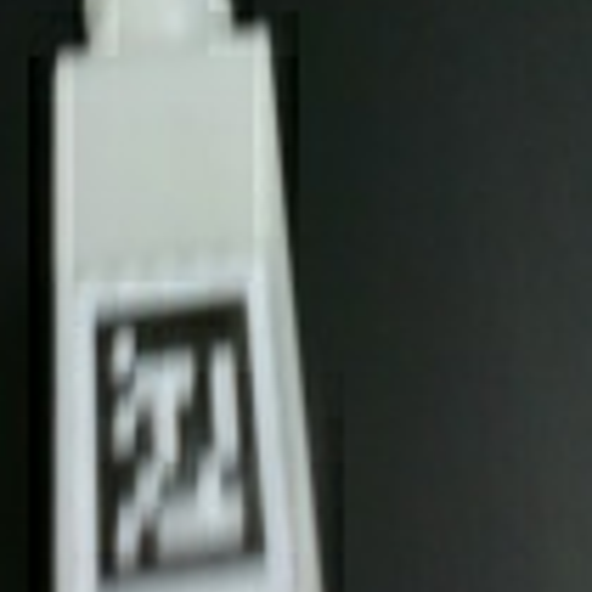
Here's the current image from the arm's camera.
point (166, 352) z-depth:
10.9 cm
distant one of point (493, 493), point (589, 19):
point (589, 19)
point-to-point distance point (109, 42)–point (166, 352):
3.6 cm
point (510, 301) vs point (109, 42) farther:
point (510, 301)
depth to point (555, 380):
14.8 cm
point (2, 589) camera distance:
12.9 cm
